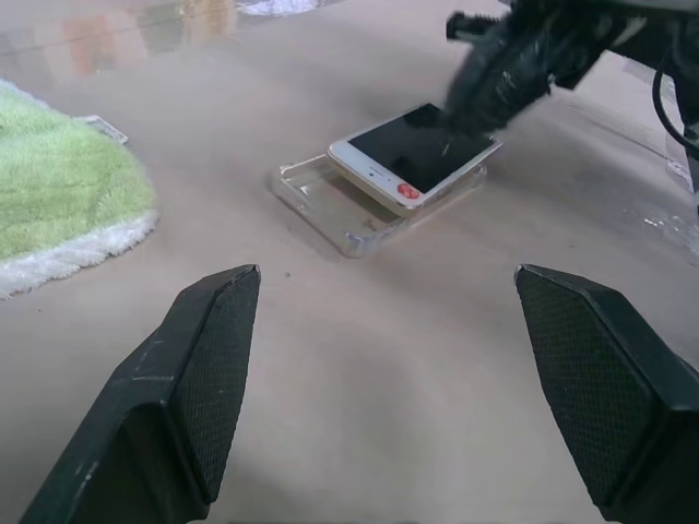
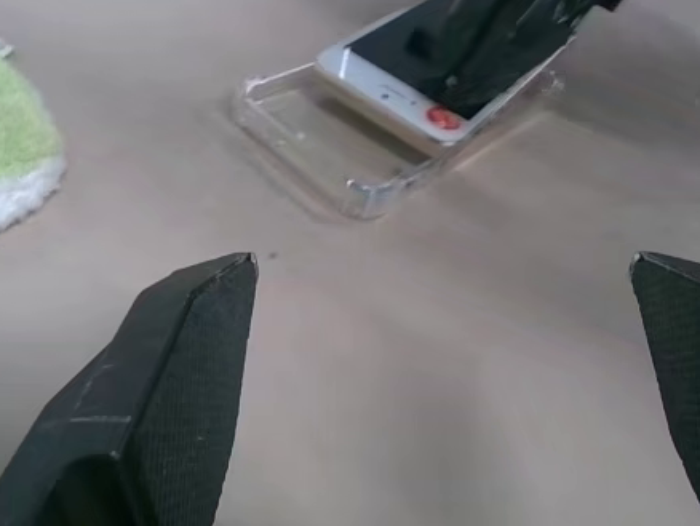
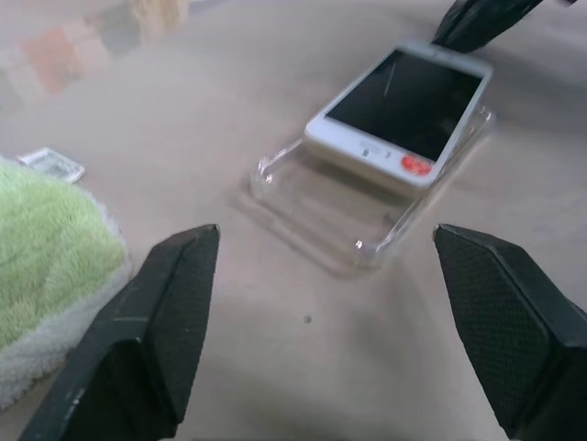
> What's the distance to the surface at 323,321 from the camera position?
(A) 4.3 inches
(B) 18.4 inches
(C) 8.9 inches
A
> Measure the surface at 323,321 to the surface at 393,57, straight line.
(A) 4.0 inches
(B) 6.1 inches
B
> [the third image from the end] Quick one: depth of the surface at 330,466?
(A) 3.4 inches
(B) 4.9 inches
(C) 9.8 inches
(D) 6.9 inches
B
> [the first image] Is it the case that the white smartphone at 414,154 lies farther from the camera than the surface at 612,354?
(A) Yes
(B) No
A
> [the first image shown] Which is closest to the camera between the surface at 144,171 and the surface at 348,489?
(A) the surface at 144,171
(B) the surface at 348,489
B
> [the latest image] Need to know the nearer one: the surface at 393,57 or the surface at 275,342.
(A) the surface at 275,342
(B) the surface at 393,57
A
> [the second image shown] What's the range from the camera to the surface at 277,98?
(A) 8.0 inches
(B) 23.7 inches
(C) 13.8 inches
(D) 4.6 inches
A
